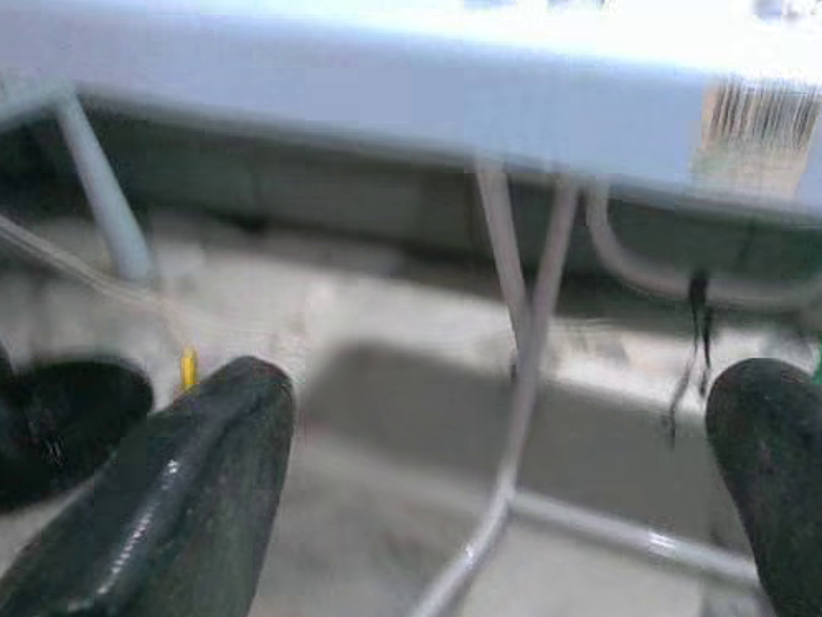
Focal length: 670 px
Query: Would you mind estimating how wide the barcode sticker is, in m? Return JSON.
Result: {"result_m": 0.030}
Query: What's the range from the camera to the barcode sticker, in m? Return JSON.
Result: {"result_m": 0.195}
